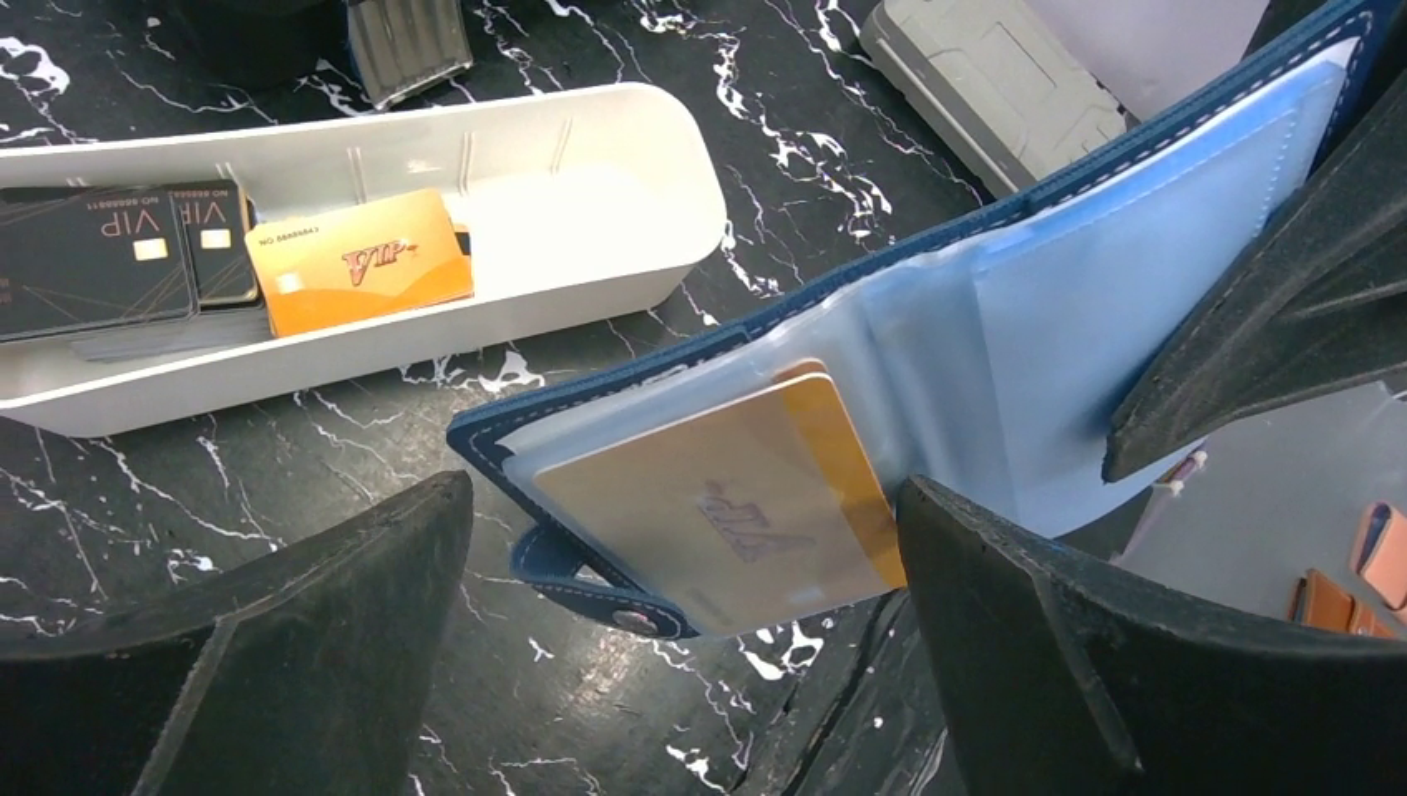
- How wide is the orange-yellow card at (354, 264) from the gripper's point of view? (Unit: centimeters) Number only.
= 5.3
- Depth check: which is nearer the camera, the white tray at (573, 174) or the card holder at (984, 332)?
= card holder
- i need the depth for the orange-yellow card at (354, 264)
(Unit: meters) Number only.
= 0.325
